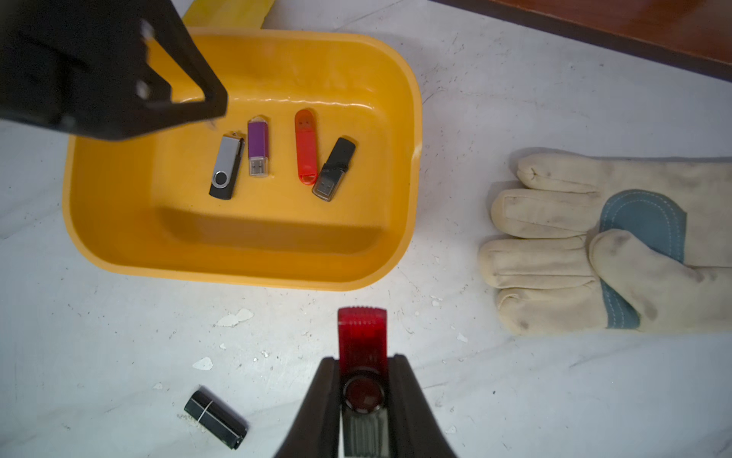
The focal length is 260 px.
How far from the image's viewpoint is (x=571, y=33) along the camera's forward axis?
23.4 cm

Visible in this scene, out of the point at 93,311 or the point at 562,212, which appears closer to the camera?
the point at 562,212

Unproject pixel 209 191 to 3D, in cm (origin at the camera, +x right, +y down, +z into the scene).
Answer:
(-14.0, -2.9, 23.6)

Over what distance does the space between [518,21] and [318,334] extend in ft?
1.07

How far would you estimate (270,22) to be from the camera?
254 mm

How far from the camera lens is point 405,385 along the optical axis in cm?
7.6

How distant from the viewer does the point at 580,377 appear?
0.22 metres

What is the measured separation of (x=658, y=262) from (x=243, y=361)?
0.36m

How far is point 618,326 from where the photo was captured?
211 millimetres

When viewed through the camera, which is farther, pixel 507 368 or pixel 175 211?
pixel 175 211

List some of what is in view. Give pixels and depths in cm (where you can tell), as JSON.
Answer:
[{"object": "work glove", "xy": [593, 245], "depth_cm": 21.0}, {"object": "translucent red USB flash drive", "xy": [363, 329], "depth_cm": 8.6}, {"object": "storage box", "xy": [395, 159]}]

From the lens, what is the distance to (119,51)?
10.2 cm

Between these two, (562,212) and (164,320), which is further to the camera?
(164,320)

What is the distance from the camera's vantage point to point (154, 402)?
23.5 centimetres

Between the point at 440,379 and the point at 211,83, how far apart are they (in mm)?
270

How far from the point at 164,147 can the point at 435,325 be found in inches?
11.80

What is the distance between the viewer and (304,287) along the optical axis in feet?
0.56

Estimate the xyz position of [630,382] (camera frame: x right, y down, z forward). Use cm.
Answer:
(22.9, 12.5, 21.8)
